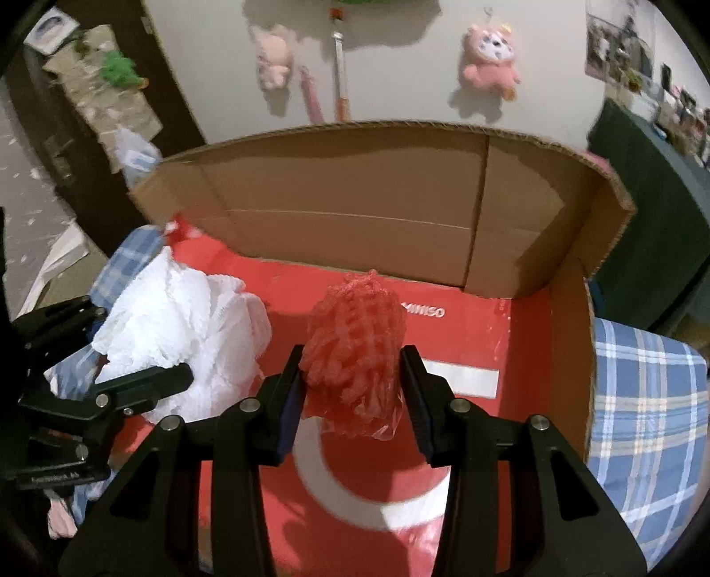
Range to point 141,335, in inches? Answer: 3.9
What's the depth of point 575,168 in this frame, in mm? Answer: 94
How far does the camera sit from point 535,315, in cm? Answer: 17.1
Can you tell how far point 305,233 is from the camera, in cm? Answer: 22.0
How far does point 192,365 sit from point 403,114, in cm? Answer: 104.5
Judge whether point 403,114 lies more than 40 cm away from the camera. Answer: yes
